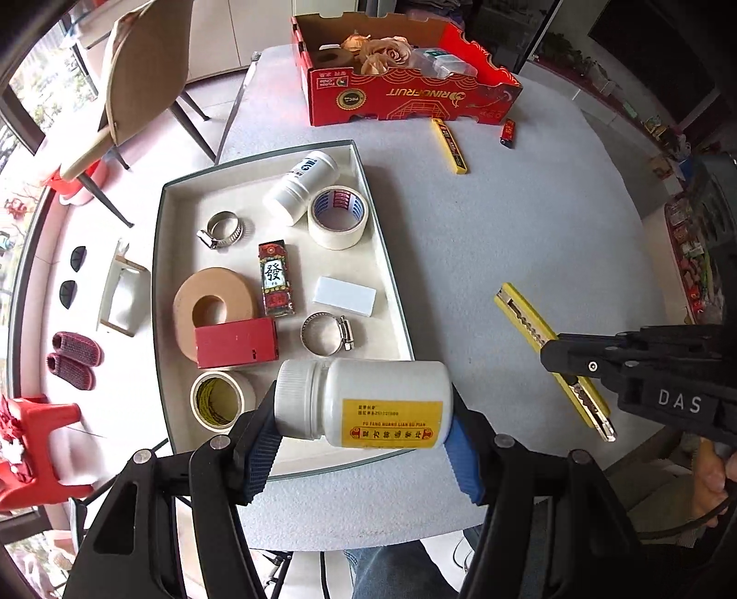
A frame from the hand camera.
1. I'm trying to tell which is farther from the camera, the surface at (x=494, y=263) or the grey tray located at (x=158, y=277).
The surface at (x=494, y=263).
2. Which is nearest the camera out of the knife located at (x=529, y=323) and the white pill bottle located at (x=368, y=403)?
The white pill bottle.
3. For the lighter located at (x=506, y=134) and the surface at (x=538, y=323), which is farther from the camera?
The lighter located at (x=506, y=134).
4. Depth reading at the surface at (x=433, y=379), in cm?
About 9.0cm.
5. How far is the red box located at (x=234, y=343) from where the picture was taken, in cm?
About 19.3cm.
